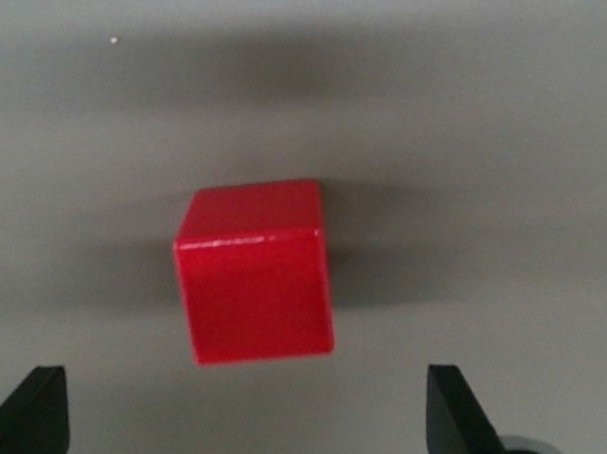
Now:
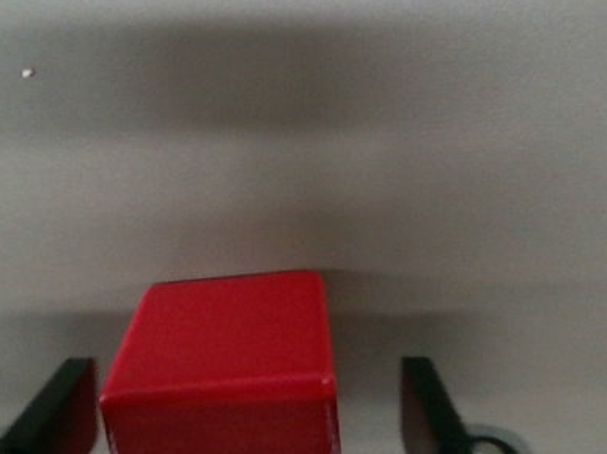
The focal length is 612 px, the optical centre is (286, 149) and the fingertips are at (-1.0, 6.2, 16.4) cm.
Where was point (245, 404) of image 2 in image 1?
[266, 249]
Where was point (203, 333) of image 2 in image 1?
[237, 214]
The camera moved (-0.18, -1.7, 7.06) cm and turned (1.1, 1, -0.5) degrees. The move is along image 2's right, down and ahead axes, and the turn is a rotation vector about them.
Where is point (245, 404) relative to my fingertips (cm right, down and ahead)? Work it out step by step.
Match in image 1: (266, 249)
Lens distortion: small
With the camera's turn undone = (266, 249) rotated by (-1.1, -1, 0.5) degrees = (254, 261)
Parallax in y = 261 - 404 = -143 px
Pixels from centre = 261 - 149 = 112 px
Depth = (focal length * move down - pixels from centre * move ahead) / parallax = (612 * (-1.7) - 112 * 7.06) / (-143) = (-1040.4 - 790.72) / (-143) = -1831.12 / (-143) = 12.8 cm
Right of the camera = (x - centre x) * depth / focal length = (245 - 286) * 12.8 / 612 = -0.9 cm
Down from the camera = (y - centre y) * depth / focal length = (404 - 149) * 12.8 / 612 = 5.3 cm
From the fingertips = (right, down, depth) - fingertips = (-0.9, 5.3, 12.8) - (-1.0, 6.2, 16.4) = (0.1, -0.9, -3.6) cm
Is that point where the fingertips would close? maybe
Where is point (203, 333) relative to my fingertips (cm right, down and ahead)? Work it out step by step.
Match in image 1: (237, 214)
Lens distortion: small
With the camera's turn undone = (237, 214) rotated by (-1.1, -1, 0.5) degrees = (225, 226)
Parallax in y = 226 - 333 = -107 px
Pixels from centre = 226 - 149 = 77 px
Depth = (focal length * move down - pixels from centre * move ahead) / parallax = (612 * (-1.7) - 77 * 7.06) / (-107) = (-1040.4 - 543.62) / (-107) = -1584.02 / (-107) = 14.8 cm
Right of the camera = (x - centre x) * depth / focal length = (203 - 286) * 14.8 / 612 = -2.0 cm
Down from the camera = (y - centre y) * depth / focal length = (333 - 149) * 14.8 / 612 = 4.4 cm
From the fingertips = (right, down, depth) - fingertips = (-2.0, 4.4, 14.8) - (-1.0, 6.2, 16.4) = (-1.0, -1.8, -1.6) cm
Is that point where the fingertips would close? no
